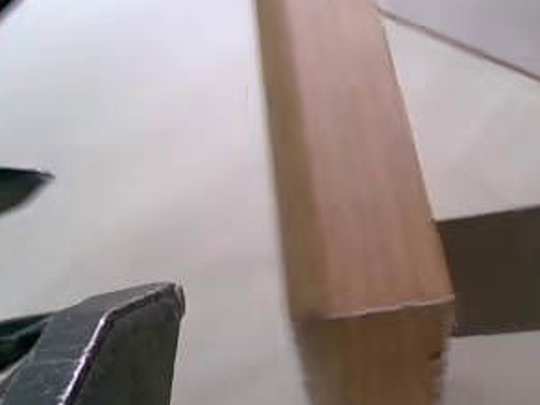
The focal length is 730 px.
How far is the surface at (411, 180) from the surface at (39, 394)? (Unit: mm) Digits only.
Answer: 80
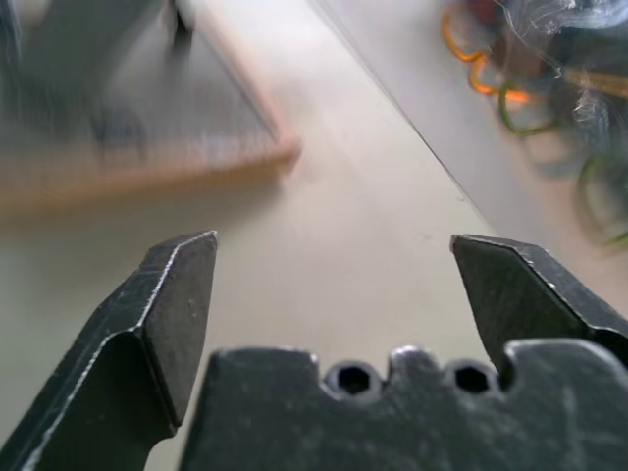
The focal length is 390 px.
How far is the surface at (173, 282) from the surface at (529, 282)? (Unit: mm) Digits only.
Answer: 65
